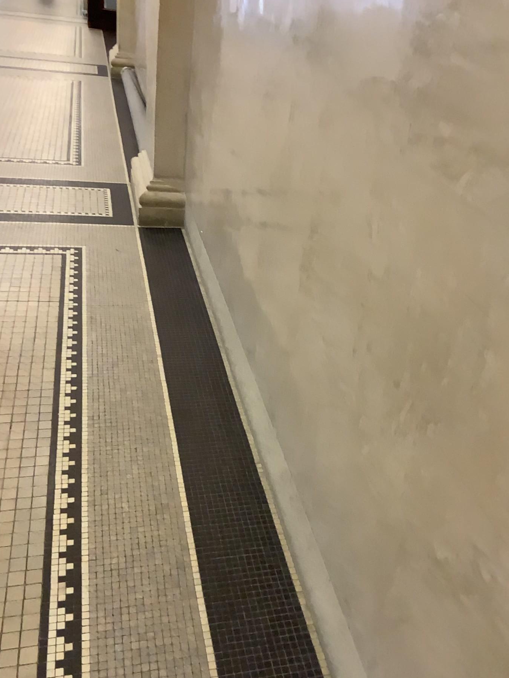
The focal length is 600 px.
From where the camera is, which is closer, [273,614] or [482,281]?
[482,281]

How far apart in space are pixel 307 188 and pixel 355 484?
74 centimetres

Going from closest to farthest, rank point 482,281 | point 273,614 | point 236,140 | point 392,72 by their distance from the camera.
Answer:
point 482,281 → point 392,72 → point 273,614 → point 236,140

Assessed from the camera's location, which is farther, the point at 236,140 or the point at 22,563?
the point at 236,140

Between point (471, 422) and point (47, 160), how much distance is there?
431cm

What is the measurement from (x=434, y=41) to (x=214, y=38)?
6.10 feet

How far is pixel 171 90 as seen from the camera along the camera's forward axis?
3367mm

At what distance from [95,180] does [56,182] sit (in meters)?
0.27

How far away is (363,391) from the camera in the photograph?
1255mm

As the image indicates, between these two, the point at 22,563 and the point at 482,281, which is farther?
the point at 22,563

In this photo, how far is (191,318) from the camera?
286cm

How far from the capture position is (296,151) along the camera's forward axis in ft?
5.27

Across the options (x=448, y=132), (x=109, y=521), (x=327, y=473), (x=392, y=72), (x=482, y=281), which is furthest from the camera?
(x=109, y=521)

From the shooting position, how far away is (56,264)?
314cm

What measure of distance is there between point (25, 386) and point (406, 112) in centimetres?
178

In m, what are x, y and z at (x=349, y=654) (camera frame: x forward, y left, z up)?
(1.36, -0.22, -0.72)

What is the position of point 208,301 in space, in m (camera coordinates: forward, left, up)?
(2.85, 0.22, 0.18)

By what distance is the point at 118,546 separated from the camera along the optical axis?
1752 millimetres

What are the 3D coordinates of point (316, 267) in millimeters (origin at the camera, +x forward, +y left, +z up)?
(1506, -154, 179)

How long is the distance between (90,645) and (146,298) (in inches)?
70.1

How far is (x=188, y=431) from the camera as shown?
7.26ft

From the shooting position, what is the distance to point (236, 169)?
224cm

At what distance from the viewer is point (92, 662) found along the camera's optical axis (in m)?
1.47
